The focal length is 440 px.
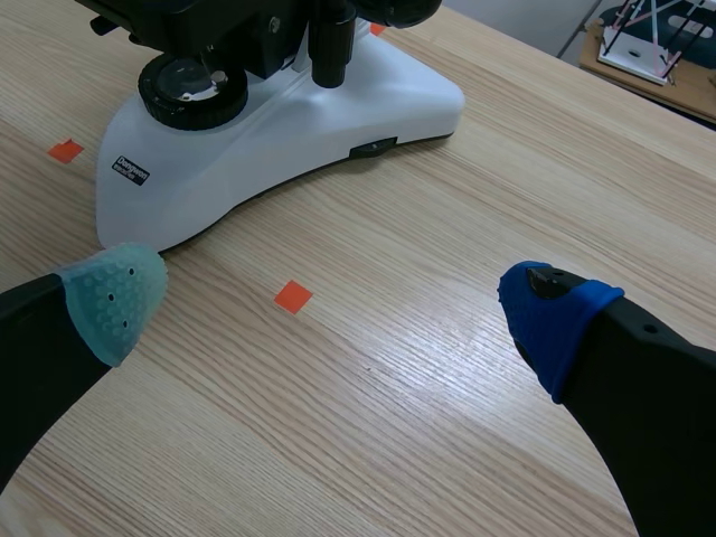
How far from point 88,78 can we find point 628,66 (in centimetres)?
105.1

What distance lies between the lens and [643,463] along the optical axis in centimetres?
7.4

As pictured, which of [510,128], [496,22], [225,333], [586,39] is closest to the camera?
[225,333]

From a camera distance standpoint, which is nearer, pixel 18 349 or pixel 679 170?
pixel 18 349

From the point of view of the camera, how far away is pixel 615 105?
0.450 m

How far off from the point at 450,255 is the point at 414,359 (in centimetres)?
8.8

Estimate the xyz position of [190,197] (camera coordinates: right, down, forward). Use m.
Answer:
(-0.108, -0.043, 0.270)

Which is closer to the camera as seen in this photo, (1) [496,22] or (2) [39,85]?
(2) [39,85]

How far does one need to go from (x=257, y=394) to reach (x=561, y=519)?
0.195 metres

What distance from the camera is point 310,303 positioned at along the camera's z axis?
0.984ft

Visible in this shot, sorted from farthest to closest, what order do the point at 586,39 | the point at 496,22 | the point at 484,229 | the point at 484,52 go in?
the point at 496,22 > the point at 586,39 > the point at 484,52 > the point at 484,229

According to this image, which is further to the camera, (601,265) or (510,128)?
(510,128)

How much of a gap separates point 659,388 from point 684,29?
131.5cm

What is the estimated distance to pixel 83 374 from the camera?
92 mm

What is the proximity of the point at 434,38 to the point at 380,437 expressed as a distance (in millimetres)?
409

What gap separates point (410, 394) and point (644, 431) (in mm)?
214

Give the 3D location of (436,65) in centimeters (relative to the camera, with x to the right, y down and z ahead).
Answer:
(7.3, -20.5, 44.5)

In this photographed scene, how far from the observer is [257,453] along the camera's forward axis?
0.252 metres

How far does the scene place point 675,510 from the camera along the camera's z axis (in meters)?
0.068

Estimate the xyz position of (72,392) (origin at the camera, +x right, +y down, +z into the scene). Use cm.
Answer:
(-6.1, 2.6, 9.0)

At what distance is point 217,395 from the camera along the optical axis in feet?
0.865

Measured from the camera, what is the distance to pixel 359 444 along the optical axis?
0.261 meters

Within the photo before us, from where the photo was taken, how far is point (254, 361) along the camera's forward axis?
10.88 inches
